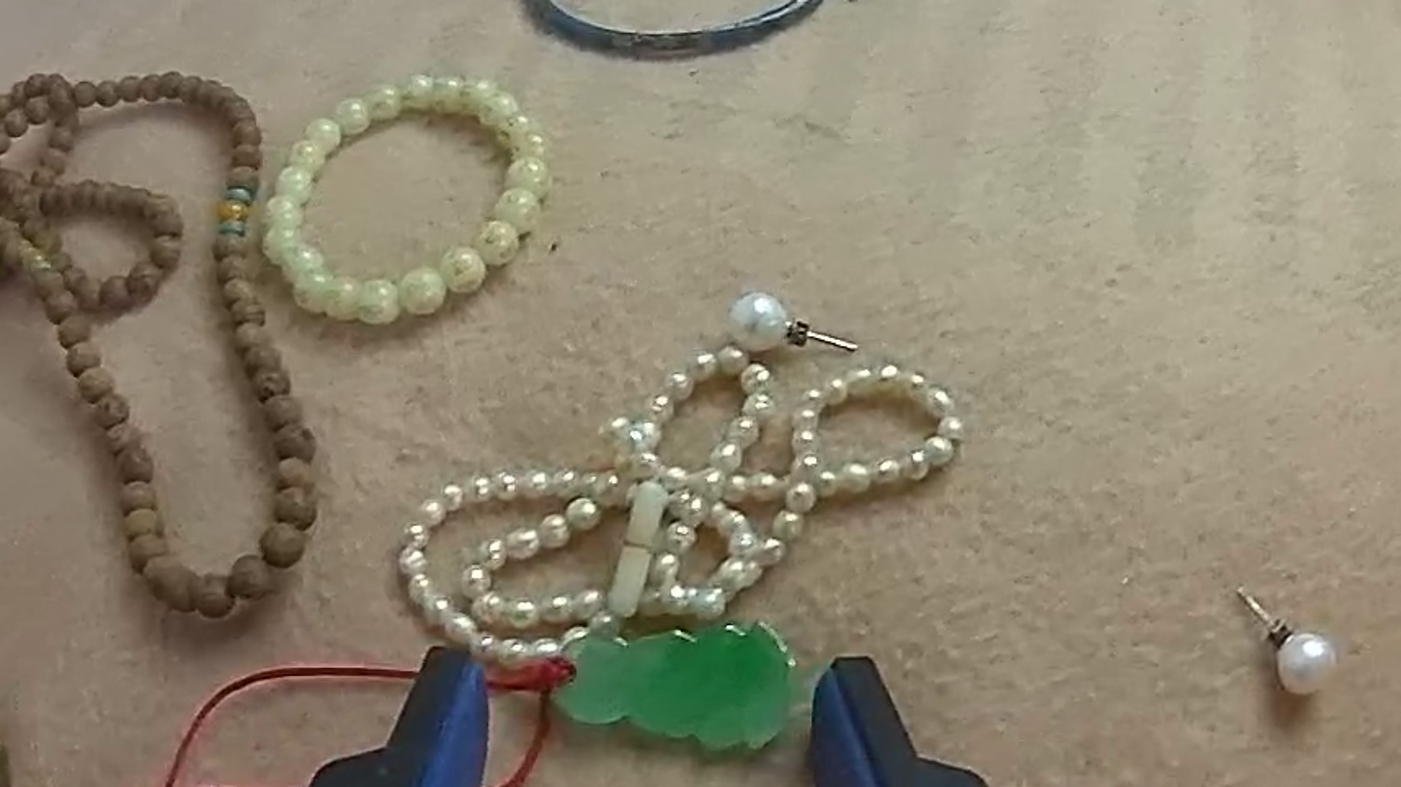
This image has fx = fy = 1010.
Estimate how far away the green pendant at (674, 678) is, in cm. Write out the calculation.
Actual span ≈ 1.4 cm
Endpoints: (674, 632), (674, 738)
Span in the image = 738 − 632 = 106 px
Distance from the camera = focal length × actual span / span in the image = 1010 × 1.4 / 106 = 13.3 cm
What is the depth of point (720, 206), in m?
0.17
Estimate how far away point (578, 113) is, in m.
0.19
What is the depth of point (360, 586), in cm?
14.3
